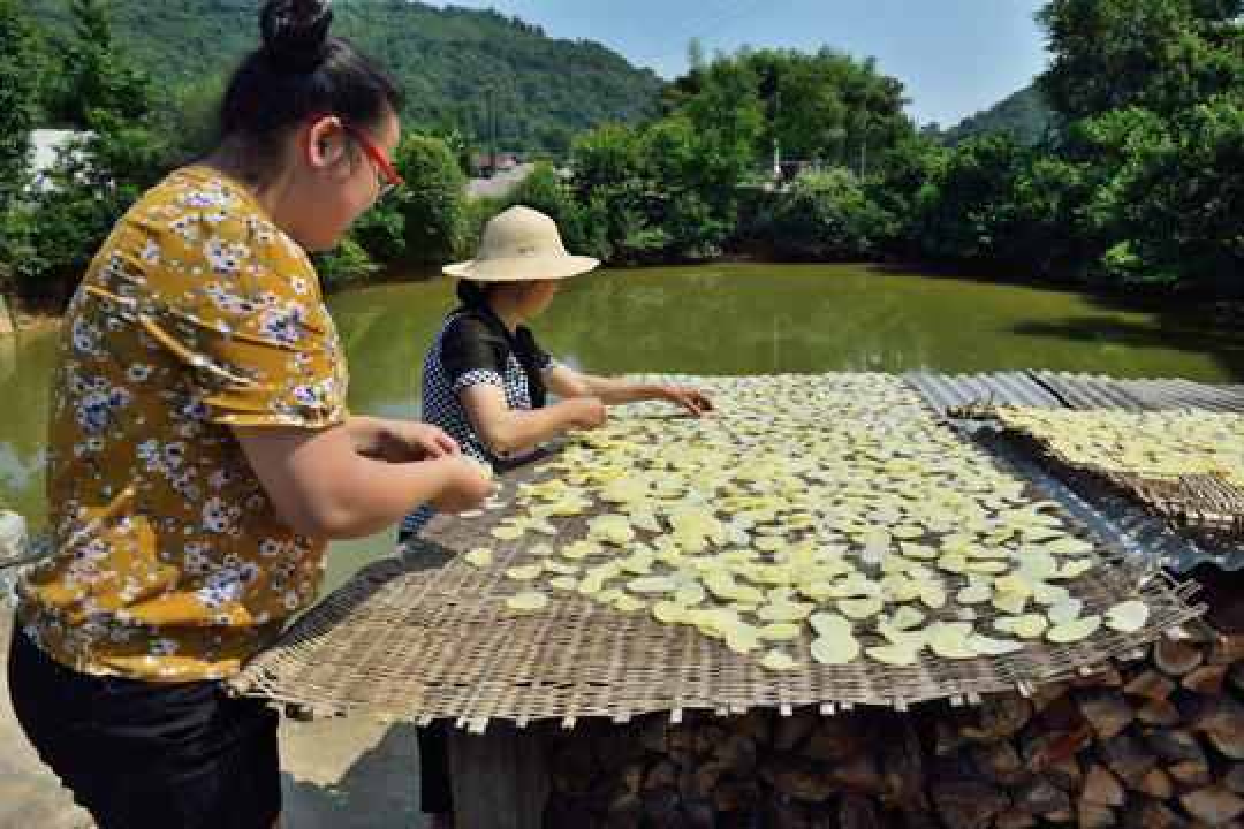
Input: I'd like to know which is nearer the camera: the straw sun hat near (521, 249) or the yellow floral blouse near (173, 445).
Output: The yellow floral blouse, by the look of it.
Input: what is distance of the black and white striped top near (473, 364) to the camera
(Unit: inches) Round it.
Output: It's roughly 87 inches from the lens.
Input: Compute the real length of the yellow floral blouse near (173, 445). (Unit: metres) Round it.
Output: Around 0.60 metres long.
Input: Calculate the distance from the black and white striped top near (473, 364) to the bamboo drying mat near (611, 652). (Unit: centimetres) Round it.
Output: 86 centimetres or so.
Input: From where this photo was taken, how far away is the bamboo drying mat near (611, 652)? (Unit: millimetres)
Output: Estimated at 1548 millimetres.
